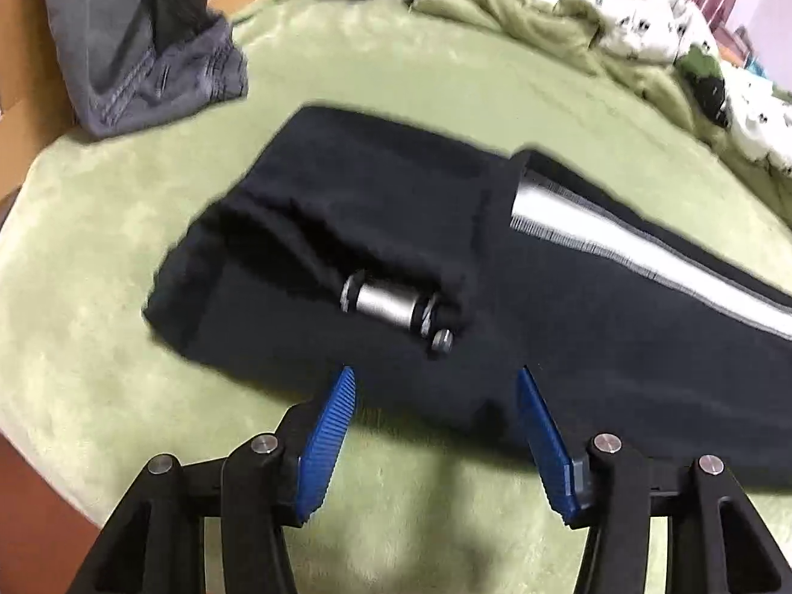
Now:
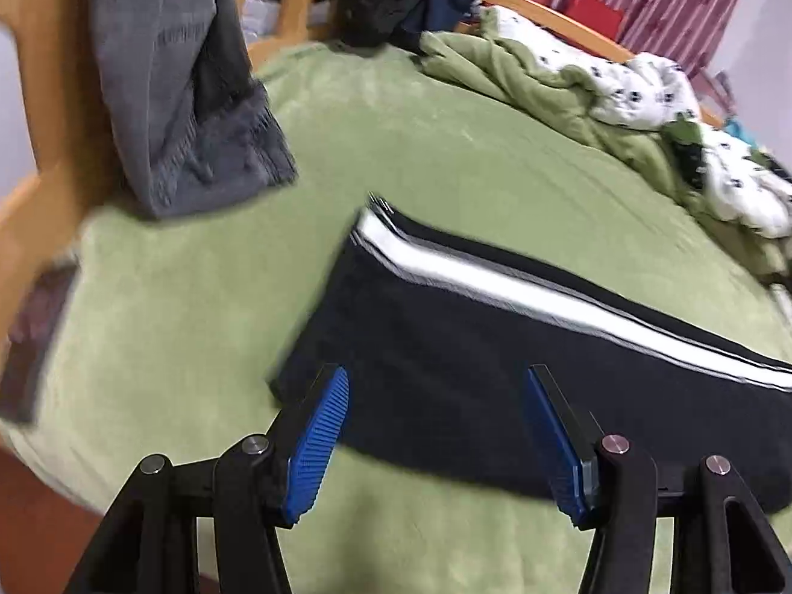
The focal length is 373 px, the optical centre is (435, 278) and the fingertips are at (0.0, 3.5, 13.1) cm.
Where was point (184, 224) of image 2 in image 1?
[122, 140]
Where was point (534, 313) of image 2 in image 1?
[529, 226]
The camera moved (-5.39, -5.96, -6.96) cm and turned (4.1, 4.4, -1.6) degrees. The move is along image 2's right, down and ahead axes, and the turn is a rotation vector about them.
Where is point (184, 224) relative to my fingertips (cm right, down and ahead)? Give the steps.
Match in image 1: (122, 140)
Lens distortion: too large to triangulate
Depth by eye ≈ 26.4 cm
Right of the camera ≈ -21.4 cm
Down from the camera ≈ -4.6 cm
Offset = (right, down, depth) − fingertips = (-21.4, -4.6, 26.4) − (0.0, 3.5, 13.1) = (-21.4, -8.1, 13.3) cm
Between the fingers? no
